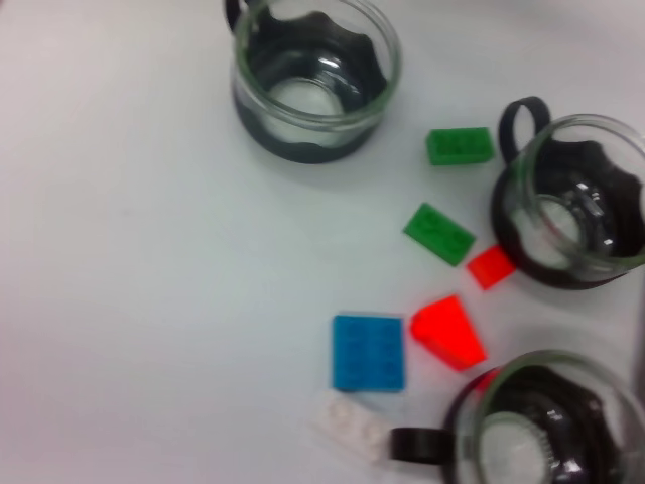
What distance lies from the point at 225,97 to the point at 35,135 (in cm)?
8.9

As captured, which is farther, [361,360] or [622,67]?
[622,67]

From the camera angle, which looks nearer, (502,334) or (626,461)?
(626,461)

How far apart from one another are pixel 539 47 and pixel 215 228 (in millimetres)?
220

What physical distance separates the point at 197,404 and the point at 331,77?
0.569 feet

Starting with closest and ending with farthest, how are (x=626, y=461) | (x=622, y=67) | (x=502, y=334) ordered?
(x=626, y=461) → (x=502, y=334) → (x=622, y=67)

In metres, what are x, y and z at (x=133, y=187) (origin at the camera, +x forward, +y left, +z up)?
(0.278, 0.089, 0.026)

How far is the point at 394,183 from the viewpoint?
30.5 cm

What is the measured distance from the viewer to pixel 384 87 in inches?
11.34

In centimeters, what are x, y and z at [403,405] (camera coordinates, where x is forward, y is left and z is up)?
(26.3, -3.2, -7.0)

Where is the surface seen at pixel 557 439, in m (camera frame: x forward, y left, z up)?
(0.253, -0.094, -0.080)

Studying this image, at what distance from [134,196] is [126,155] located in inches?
0.83

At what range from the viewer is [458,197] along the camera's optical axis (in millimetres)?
309

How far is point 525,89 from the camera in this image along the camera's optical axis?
1.131 feet

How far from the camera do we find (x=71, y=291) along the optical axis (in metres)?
0.255

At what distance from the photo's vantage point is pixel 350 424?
253mm

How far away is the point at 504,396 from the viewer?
25.2 cm

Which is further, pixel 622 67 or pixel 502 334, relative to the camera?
pixel 622 67

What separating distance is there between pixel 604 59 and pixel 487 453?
24.6 cm

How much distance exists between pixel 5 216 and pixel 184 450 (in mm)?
125

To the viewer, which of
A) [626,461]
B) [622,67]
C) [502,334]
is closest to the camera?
[626,461]

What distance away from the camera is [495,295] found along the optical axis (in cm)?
29.2

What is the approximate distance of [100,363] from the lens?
24.6 centimetres
